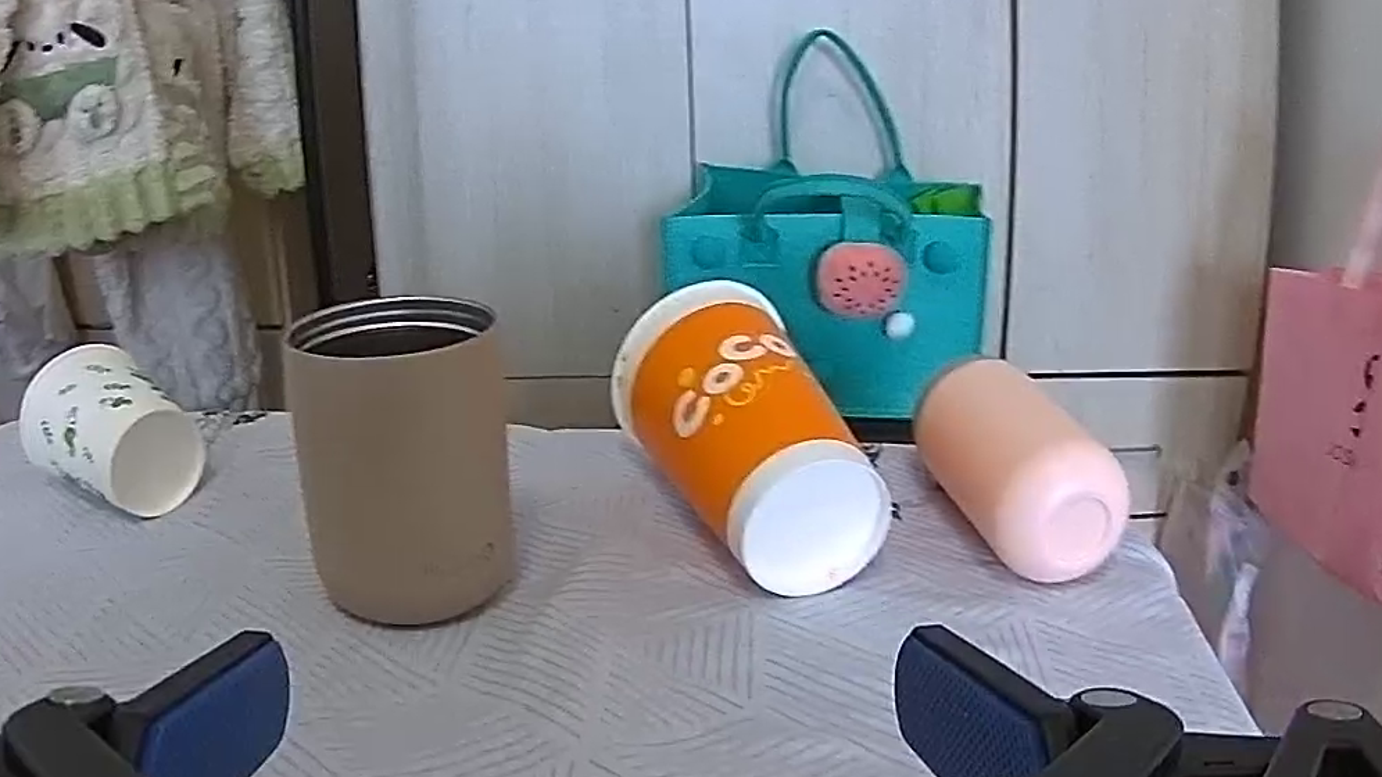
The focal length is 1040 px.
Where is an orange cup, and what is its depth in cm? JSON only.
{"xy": [718, 397], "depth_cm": 39.4}
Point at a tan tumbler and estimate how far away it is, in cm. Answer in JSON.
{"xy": [394, 390], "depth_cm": 32.1}
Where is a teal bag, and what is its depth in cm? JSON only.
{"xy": [872, 272], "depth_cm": 86.1}
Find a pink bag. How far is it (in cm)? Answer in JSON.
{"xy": [1366, 422], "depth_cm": 72.6}
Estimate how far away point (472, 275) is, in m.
1.116
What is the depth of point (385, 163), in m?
1.081
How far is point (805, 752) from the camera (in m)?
0.288
